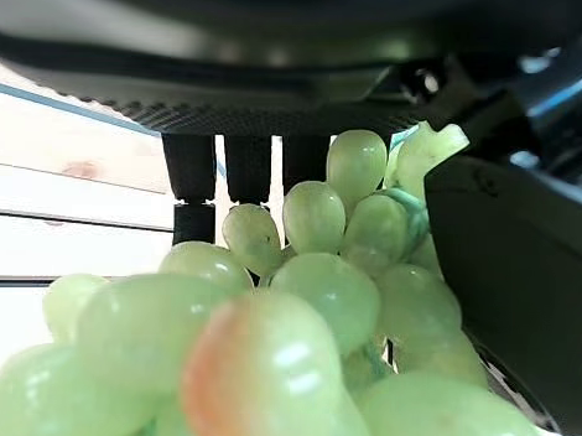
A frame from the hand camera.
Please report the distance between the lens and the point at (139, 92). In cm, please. About 6.0 cm
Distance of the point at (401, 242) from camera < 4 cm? Nope
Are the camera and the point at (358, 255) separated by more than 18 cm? Nope
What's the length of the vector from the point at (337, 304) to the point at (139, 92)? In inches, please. About 1.9 in
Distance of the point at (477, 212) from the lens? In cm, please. About 6.3 cm
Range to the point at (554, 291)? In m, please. About 0.057 m
